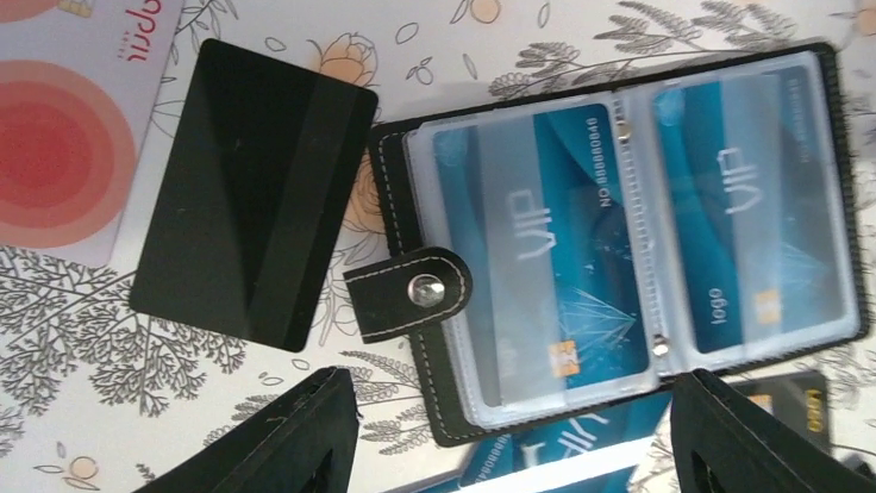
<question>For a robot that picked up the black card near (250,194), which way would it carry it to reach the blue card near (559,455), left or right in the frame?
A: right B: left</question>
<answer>A</answer>
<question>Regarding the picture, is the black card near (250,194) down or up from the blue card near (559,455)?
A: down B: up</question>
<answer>B</answer>
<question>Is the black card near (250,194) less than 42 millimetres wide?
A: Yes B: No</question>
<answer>B</answer>
